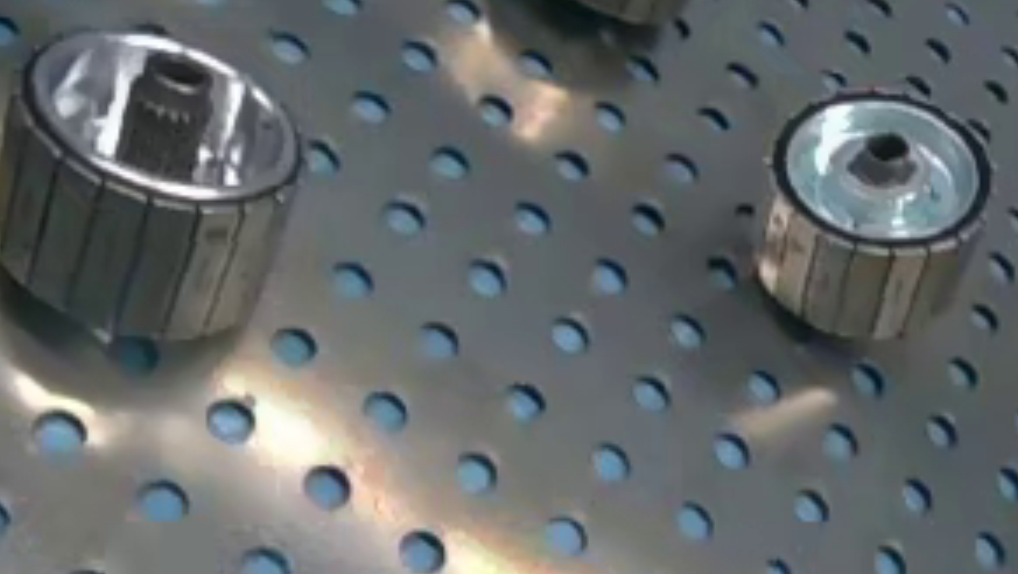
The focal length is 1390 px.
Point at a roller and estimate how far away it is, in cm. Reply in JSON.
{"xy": [145, 180], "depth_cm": 17.3}
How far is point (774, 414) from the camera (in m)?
0.244
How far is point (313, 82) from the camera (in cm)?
23.6
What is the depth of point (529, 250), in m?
0.240
